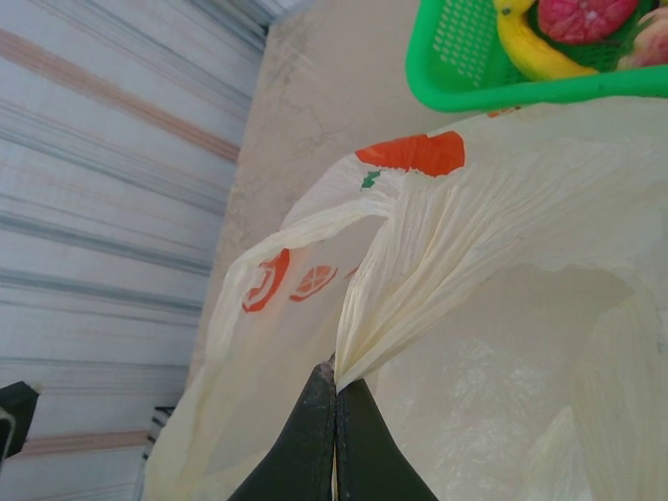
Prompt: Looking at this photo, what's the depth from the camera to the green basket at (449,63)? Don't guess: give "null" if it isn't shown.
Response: It's roughly 37.4 cm from the lens.

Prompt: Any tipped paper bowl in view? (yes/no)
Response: No

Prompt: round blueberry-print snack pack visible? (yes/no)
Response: No

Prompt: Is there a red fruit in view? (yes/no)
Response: Yes

